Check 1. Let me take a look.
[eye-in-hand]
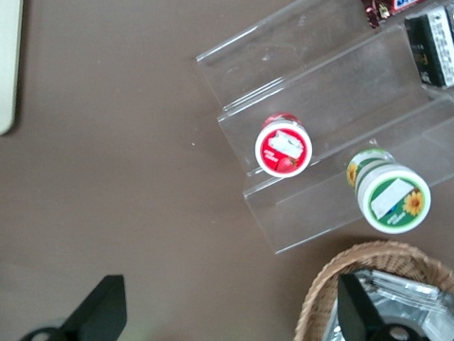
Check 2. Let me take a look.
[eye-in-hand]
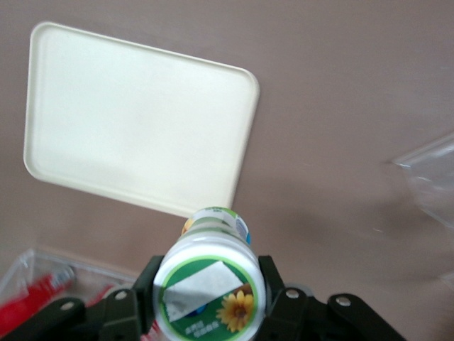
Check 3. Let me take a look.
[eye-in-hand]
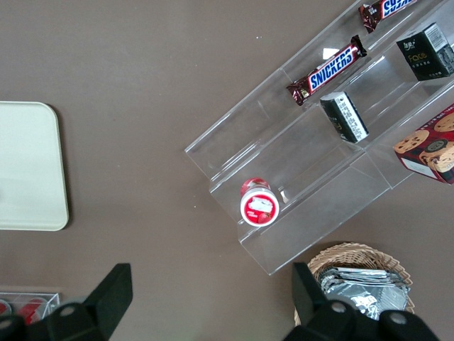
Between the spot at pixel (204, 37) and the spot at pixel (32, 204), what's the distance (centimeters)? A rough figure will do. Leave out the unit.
49
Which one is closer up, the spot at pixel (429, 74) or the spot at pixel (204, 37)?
spot at pixel (429, 74)
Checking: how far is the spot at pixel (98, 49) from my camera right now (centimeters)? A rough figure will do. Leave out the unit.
50
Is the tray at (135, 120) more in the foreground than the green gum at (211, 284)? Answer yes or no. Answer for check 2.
No.
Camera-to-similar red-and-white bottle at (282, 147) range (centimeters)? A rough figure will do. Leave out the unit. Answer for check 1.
34
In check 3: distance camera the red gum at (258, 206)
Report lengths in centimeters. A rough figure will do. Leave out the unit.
38
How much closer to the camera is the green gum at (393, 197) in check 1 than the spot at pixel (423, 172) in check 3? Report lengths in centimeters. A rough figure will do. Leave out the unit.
6
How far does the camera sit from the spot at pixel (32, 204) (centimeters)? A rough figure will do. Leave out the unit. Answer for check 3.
57
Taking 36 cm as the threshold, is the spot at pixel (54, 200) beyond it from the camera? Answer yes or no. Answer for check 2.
Yes.
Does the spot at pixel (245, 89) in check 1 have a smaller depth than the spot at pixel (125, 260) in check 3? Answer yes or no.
Yes.
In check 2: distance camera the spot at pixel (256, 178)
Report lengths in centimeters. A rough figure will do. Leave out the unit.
48
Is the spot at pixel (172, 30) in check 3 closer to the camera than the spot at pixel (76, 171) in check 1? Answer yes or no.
Yes.
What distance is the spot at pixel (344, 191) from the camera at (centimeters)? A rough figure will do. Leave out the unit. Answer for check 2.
47
